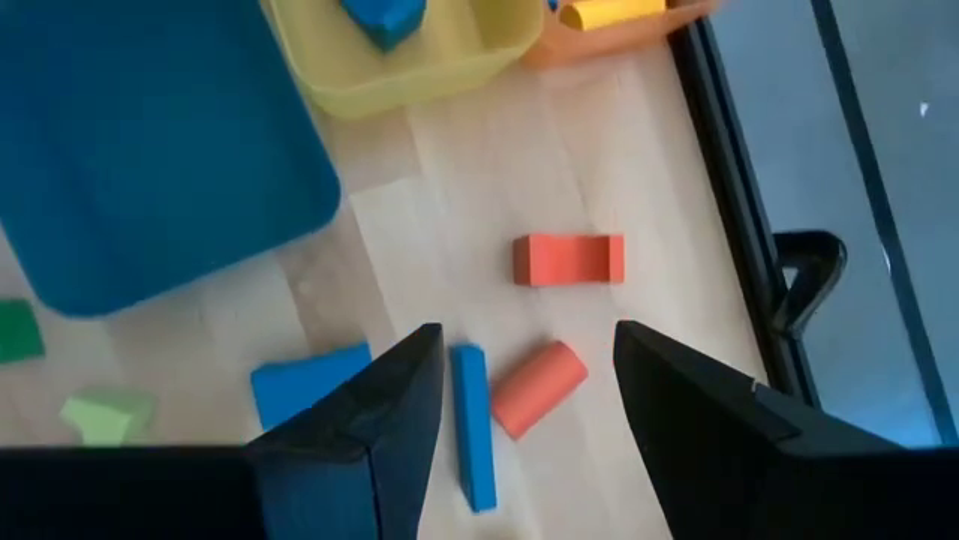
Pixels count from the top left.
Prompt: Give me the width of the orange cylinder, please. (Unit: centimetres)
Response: 3.0 cm

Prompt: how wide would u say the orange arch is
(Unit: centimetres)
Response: 3.1 cm

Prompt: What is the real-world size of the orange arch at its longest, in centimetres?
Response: 6.6 cm

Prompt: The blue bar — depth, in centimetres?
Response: 27.1 cm

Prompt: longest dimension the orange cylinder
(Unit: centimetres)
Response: 5.9 cm

